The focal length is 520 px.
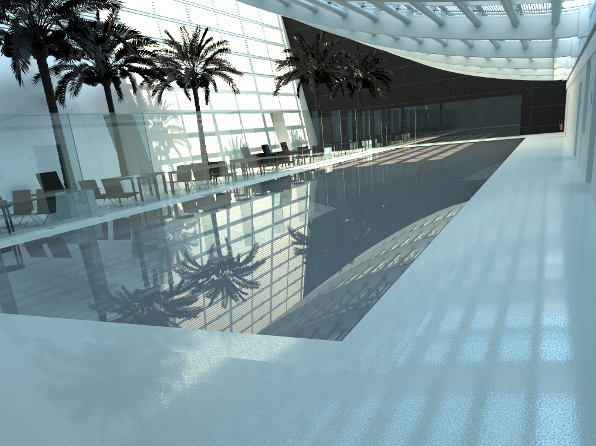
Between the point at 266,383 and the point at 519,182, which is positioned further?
the point at 519,182

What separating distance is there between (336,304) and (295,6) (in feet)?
46.3

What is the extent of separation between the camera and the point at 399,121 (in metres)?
39.9

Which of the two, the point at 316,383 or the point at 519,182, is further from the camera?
the point at 519,182

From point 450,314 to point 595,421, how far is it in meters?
1.83

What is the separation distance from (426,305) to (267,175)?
19.0 m

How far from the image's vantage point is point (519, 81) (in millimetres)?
37451

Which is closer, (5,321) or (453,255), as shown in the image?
(5,321)

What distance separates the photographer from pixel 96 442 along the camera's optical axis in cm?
284

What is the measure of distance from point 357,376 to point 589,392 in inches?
54.6

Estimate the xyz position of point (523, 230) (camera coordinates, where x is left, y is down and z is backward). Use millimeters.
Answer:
(-3190, 115, -7412)

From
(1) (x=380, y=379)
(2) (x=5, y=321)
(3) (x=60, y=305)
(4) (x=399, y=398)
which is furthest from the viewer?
(3) (x=60, y=305)

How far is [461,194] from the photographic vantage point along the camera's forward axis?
11.9m

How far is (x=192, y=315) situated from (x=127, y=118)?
469 inches

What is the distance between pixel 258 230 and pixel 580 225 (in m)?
5.33

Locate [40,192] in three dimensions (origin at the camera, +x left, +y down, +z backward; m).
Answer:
(6.25, -0.72, -12.87)

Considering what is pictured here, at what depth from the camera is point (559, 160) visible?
55.7 feet

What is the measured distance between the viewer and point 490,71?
105 feet

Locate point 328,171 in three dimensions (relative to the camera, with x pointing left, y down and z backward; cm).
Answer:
(-129, -215, -2289)

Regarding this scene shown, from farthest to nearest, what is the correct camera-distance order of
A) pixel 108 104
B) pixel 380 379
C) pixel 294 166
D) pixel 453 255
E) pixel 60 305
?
pixel 294 166
pixel 108 104
pixel 453 255
pixel 60 305
pixel 380 379

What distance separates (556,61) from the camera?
992 inches

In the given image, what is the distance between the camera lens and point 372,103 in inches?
1650

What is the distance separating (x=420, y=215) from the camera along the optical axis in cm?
977
